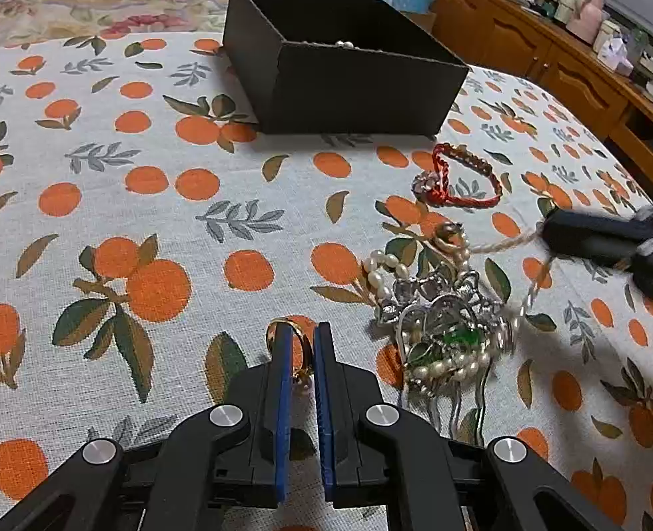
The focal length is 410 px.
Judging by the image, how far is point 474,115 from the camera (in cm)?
31.4

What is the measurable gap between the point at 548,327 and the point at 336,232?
119 millimetres

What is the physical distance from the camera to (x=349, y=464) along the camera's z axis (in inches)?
2.91

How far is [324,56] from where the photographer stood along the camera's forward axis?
0.187 metres

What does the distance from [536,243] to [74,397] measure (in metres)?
0.245

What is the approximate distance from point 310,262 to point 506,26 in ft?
5.603

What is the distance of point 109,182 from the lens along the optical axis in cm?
16.6

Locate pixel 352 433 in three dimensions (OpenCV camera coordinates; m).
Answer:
(0.006, 0.036, 0.082)

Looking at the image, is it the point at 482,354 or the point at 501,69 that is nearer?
the point at 482,354

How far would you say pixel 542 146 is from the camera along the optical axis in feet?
1.059

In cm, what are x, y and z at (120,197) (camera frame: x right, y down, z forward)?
(-9.1, -2.9, 16.3)

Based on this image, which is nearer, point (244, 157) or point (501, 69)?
point (244, 157)

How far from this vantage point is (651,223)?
0.459 feet

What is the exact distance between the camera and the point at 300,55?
0.182m

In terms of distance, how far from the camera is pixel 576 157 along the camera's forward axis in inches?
13.31

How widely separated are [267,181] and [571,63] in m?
1.494

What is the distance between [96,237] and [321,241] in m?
0.096

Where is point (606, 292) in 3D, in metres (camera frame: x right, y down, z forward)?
(0.181, 0.021, 0.220)

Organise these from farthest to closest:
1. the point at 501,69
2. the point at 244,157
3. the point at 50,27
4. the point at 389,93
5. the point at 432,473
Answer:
the point at 501,69 → the point at 50,27 → the point at 389,93 → the point at 244,157 → the point at 432,473

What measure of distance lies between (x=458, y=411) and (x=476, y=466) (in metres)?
0.077

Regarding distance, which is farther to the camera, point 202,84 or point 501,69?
point 501,69

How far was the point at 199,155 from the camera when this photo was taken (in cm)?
19.3

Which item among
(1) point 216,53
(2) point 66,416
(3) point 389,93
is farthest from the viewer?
(1) point 216,53
